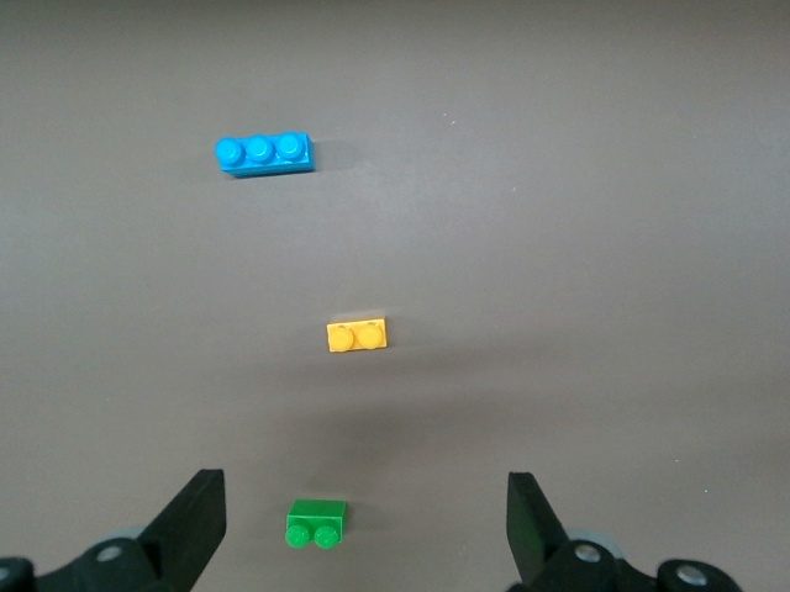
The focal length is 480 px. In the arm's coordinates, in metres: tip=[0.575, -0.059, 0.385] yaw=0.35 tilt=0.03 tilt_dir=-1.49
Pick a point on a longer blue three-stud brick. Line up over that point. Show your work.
Longer blue three-stud brick: pixel (286, 153)
Spot straight below the gripper: (392, 316)
Gap right in the picture ~ -0.103 m
Gap up in the picture ~ 0.178 m
Picture right, in the arm's axes = (cos(yaw), sin(yaw)) = (cos(0.35), sin(0.35)) = (0.939, 0.343)
Picture up, in the arm's axes = (-sin(yaw), cos(yaw)) = (-0.343, 0.939)
Move = gap right * picture right + gap up * picture up = -0.103 * (0.939, 0.343) + 0.178 * (-0.343, 0.939) = (-0.158, 0.132) m
Goal = tip + move = (0.575, -0.059) + (-0.158, 0.132) = (0.417, 0.073) m
Length of the move = sqrt((-0.158)**2 + 0.132**2) = 0.206 m
Lined up before the move (within 0.02 m)? 0.206 >= 0.02, so no
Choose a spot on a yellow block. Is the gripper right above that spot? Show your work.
Yellow block: pixel (352, 336)
Spot straight below the gripper: (392, 316)
Gap right in the picture ~ -0.042 m
Gap up in the picture ~ -0.013 m
Picture right, in the arm's axes = (cos(yaw), sin(yaw)) = (cos(0.35), sin(0.35)) = (0.939, 0.343)
Picture up, in the arm's axes = (-sin(yaw), cos(yaw)) = (-0.343, 0.939)
Move = gap right * picture right + gap up * picture up = -0.042 * (0.939, 0.343) + (-0.013) * (-0.343, 0.939) = (-0.035, -0.027) m
Goal = tip + move = (0.575, -0.059) + (-0.035, -0.027) = (0.540, -0.086) m
Length of the move = sqrt((-0.035)**2 + (-0.027)**2) = 0.044 m
Lined up (within 0.02 m)? 0.044 >= 0.02, so no
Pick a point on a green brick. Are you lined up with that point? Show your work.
Green brick: pixel (316, 521)
Spot straight below the gripper: (392, 316)
Gap right in the picture ~ -0.090 m
Gap up in the picture ~ -0.225 m
Picture right, in the arm's axes = (cos(yaw), sin(yaw)) = (cos(0.35), sin(0.35)) = (0.939, 0.343)
Picture up, in the arm's axes = (-sin(yaw), cos(yaw)) = (-0.343, 0.939)
Move = gap right * picture right + gap up * picture up = -0.090 * (0.939, 0.343) + (-0.225) * (-0.343, 0.939) = (-0.007, -0.242) m
Goal = tip + move = (0.575, -0.059) + (-0.007, -0.242) = (0.568, -0.301) m
Length of the move = sqrt((-0.007)**2 + (-0.242)**2) = 0.242 m
Lined up (within 0.02 m)? 0.242 >= 0.02, so no
